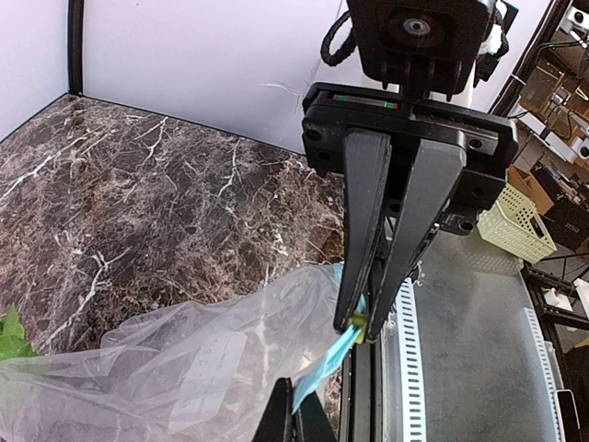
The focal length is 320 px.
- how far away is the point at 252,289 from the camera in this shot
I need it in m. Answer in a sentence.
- The point at 252,289 sits 0.41 m from the camera.
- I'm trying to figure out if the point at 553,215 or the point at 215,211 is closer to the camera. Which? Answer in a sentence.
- Of the point at 553,215 and the point at 215,211, the lower depth value goes to the point at 215,211.
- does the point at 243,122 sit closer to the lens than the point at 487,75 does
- no
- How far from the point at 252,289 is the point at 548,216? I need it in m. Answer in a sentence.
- The vector from the point at 548,216 to the point at 252,289 has a length of 3.42 m.
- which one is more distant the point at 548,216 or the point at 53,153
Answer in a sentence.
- In terms of distance to the camera, between the point at 548,216 and the point at 53,153 the larger belongs to the point at 548,216.
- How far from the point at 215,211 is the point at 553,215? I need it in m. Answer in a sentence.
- The distance from the point at 553,215 to the point at 215,211 is 3.45 m.
